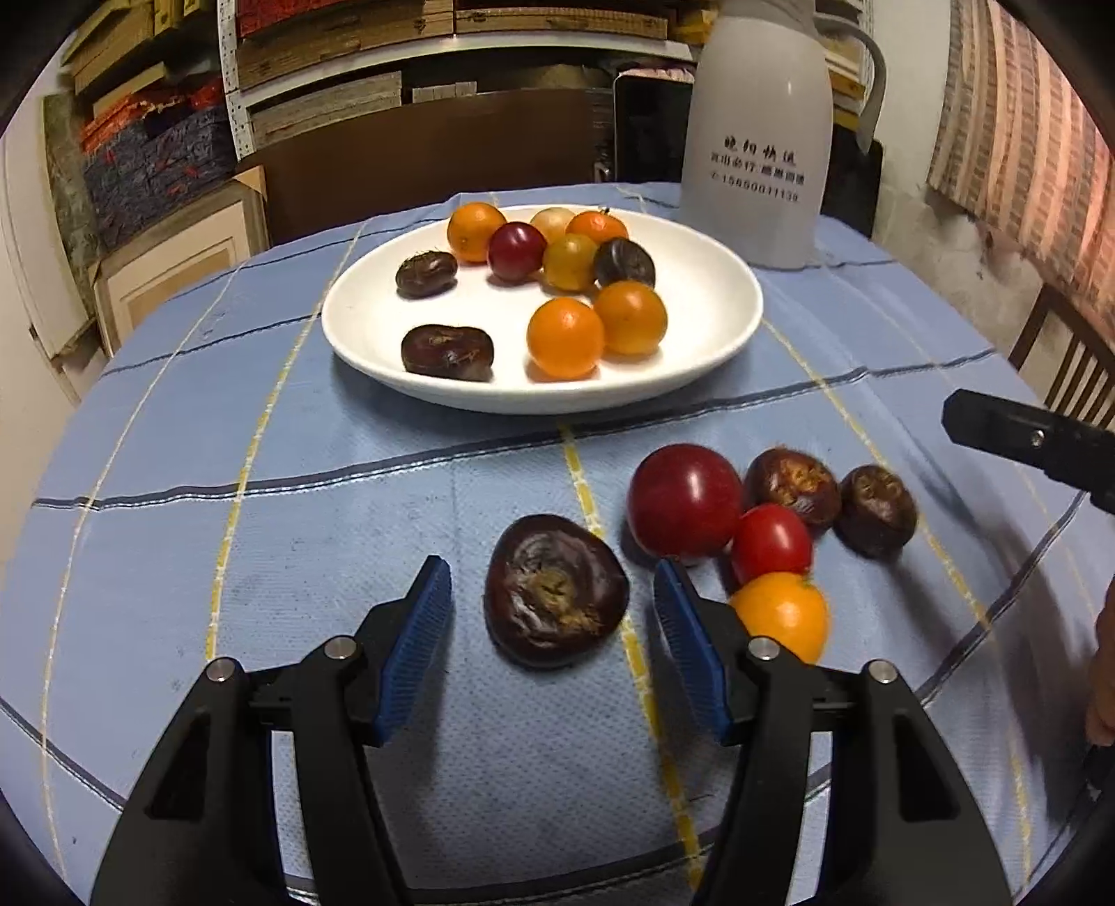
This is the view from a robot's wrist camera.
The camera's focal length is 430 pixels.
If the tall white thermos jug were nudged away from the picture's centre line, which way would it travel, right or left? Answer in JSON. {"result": "right"}
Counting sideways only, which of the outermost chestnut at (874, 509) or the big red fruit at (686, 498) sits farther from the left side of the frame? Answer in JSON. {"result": "the outermost chestnut"}
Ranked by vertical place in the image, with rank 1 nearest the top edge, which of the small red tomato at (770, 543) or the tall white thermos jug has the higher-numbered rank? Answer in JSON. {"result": "the small red tomato"}
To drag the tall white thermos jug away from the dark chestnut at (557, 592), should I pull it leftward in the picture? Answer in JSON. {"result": "no"}
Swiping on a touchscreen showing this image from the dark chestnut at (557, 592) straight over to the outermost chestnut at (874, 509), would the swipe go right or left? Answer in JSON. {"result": "right"}
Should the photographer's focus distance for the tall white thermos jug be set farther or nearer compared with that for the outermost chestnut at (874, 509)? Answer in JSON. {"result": "farther"}
